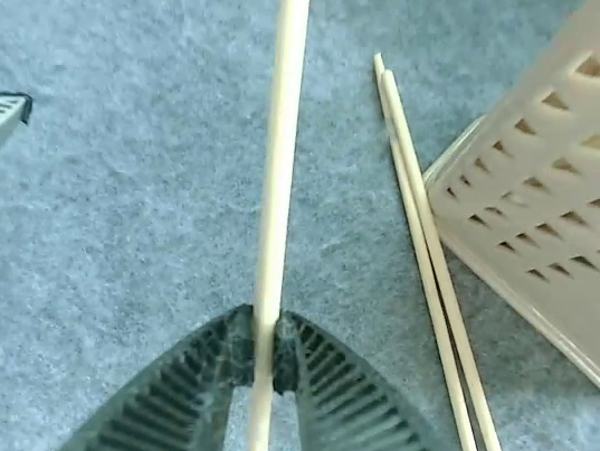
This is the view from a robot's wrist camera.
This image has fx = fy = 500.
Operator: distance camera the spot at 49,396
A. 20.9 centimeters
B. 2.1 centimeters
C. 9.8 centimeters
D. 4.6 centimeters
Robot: A.
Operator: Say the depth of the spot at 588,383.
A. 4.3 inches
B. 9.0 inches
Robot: B.
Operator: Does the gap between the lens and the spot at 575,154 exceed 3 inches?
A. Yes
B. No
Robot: A.
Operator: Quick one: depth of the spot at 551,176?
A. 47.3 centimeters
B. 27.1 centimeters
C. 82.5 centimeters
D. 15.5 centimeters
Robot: D.
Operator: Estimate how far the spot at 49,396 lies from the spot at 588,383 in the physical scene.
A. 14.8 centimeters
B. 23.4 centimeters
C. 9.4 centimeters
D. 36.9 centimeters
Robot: B.
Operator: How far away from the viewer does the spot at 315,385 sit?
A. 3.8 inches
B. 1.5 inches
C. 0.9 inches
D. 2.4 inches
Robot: A.
